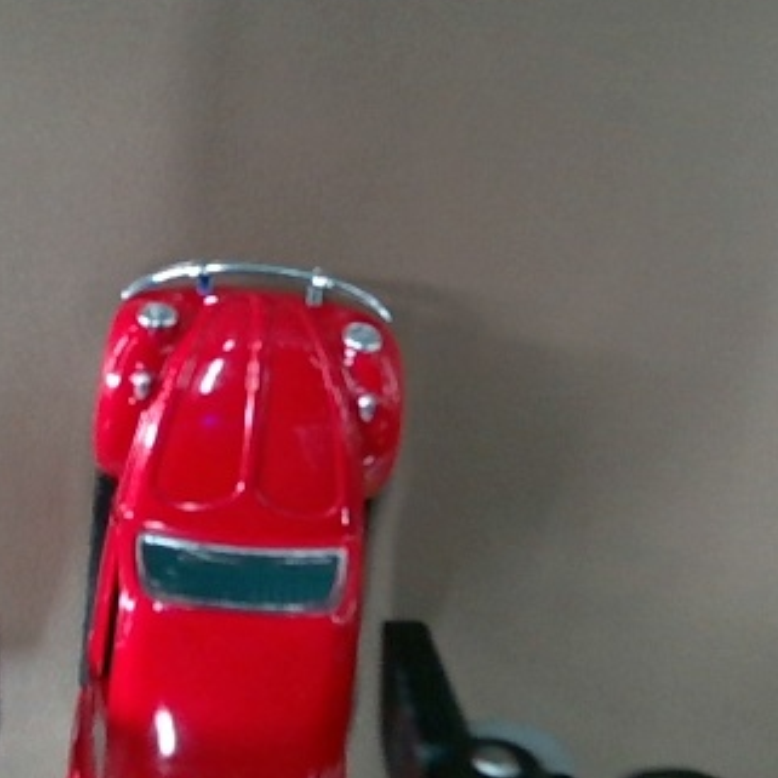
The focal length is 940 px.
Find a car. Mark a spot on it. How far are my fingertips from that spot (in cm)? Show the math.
Where the fingertips would meet: at (189, 658), depth ~ 16.4 cm
Car: at (248, 408), depth ~ 12.8 cm
Ahead = object depth - fingertip depth = 12.8 - 16.4 = -3.6 cm
Right of the fingertips ~ 1.0 cm
Down from the fingertips ~ -4.7 cm
Total distance = sqrt(ahead**2 + right**2 + down**2) = sqrt((-3.6)**2 + 1.0**2 + (-4.7)**2) = 6.0 cm
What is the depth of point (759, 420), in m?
0.163
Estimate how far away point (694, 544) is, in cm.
16.6
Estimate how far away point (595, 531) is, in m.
0.165
